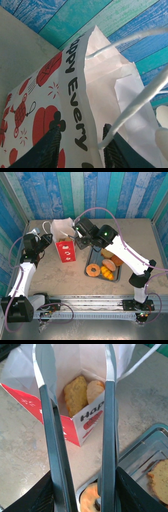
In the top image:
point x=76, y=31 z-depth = 494 millimeters.
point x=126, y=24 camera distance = 474 millimeters.
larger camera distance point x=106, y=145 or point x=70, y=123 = Point x=70, y=123.
